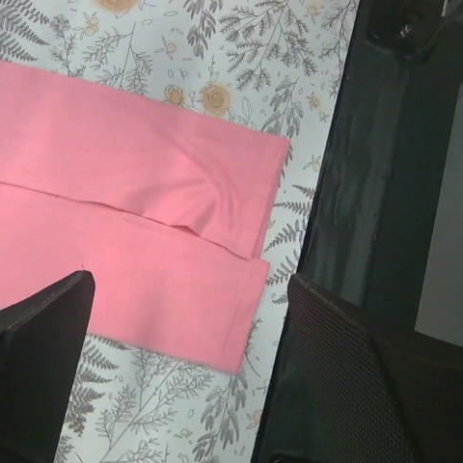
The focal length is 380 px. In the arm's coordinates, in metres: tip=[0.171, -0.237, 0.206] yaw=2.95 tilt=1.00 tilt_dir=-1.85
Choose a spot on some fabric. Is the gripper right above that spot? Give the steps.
Fabric: at (39, 192)
Going straight down, the gripper lands at: (162, 279)
Offset right in the picture ≈ -0.110 m
Offset up in the picture ≈ 0.075 m
Picture right, in the arm's axes = (cos(yaw), sin(yaw)) = (cos(2.95), sin(2.95)) = (-0.982, 0.190)
Picture up, in the arm's axes = (-sin(yaw), cos(yaw)) = (-0.190, -0.982)
Move = offset right × picture right + offset up × picture up = -0.110 × (-0.982, 0.190) + 0.075 × (-0.190, -0.982) = (0.094, -0.095) m
New position = tip + move = (0.171, -0.237) + (0.094, -0.095) = (0.265, -0.332) m
Length of the move = √(0.094² + (-0.095)²) = 0.134 m
Lined up (within 0.02 m)? 0.134 ≥ 0.02, so no
